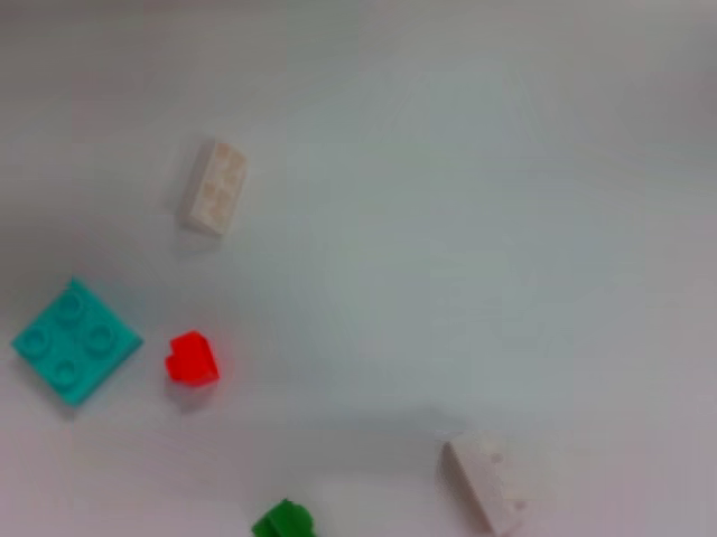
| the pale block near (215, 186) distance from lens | 24.7 centimeters |
